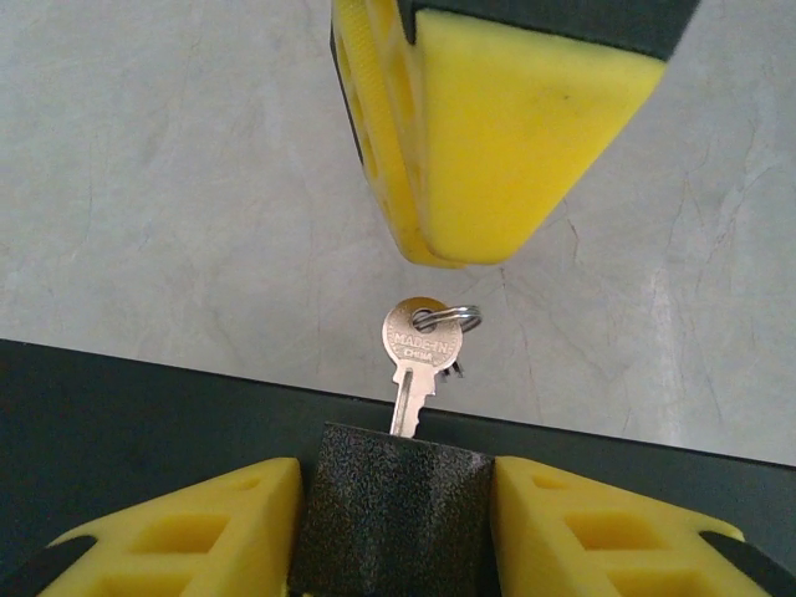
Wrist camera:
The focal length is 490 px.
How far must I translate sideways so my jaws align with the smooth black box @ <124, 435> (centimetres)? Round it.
5 cm to the left.
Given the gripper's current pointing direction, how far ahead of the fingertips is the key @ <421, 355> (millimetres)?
It's 14 mm.
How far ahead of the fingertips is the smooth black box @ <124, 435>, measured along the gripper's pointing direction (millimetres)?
7 mm more.
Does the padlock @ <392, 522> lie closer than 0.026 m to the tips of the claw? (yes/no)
Yes
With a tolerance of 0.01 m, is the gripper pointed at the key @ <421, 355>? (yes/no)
No
